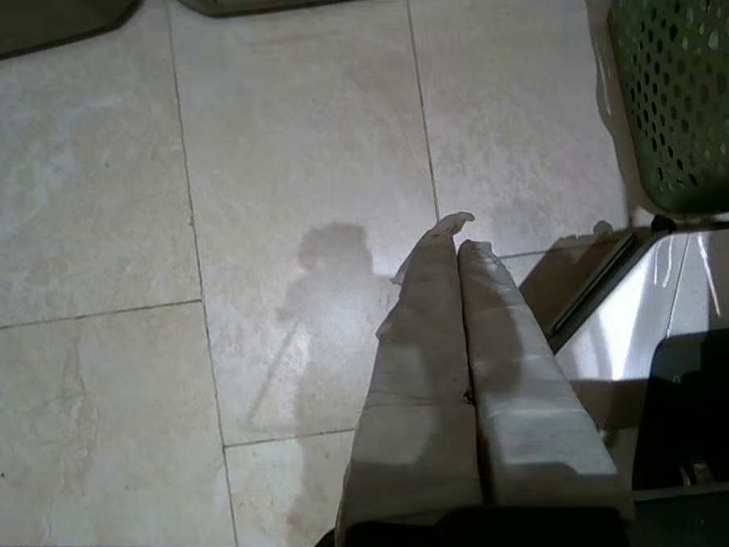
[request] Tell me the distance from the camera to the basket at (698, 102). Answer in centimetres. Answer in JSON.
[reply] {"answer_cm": 49.7}
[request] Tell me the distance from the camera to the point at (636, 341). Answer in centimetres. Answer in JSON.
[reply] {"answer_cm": 45.3}
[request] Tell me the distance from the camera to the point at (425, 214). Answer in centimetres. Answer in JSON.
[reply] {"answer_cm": 73.3}
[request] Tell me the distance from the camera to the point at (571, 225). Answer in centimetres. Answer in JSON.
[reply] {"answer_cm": 71.2}
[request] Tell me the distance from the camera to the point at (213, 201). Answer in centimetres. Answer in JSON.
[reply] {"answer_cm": 75.9}
